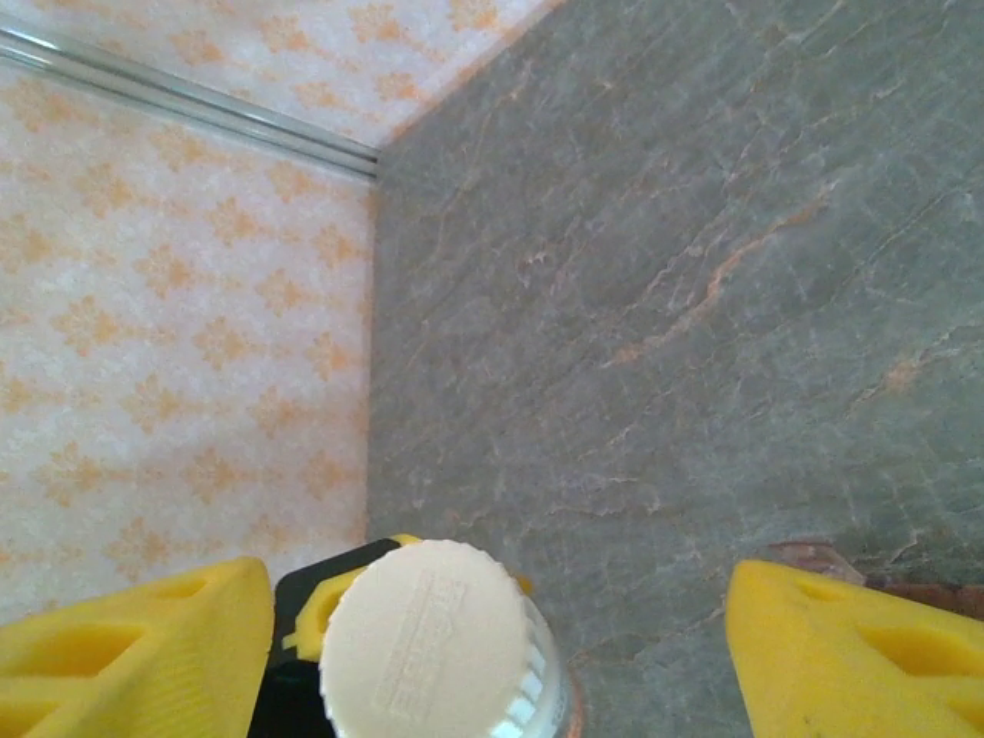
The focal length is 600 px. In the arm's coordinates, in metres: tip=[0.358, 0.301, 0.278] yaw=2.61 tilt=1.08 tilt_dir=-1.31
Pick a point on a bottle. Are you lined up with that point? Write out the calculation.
Bottle: pixel (438, 649)
Going straight down, the gripper lands: right of the image
Offset right in the image: about -0.022 m
Offset up in the image: about -0.013 m
Image right, in the arm's axes = (cos(yaw), sin(yaw)) = (cos(2.61), sin(2.61)) = (-0.862, 0.507)
Image up, in the arm's axes = (-sin(yaw), cos(yaw)) = (-0.507, -0.862)
Move = offset right * image right + offset up * image up = -0.022 * (-0.862, 0.507) + (-0.013) * (-0.507, -0.862) = (0.026, 0.000) m
Target = tip + move = (0.358, 0.301) + (0.026, 0.000) = (0.384, 0.301) m
Distance to move = sqrt(0.026^2 + 0.000^2) = 0.026 m
Lined up (within 0.02 m)? 0.026 >= 0.02, so no
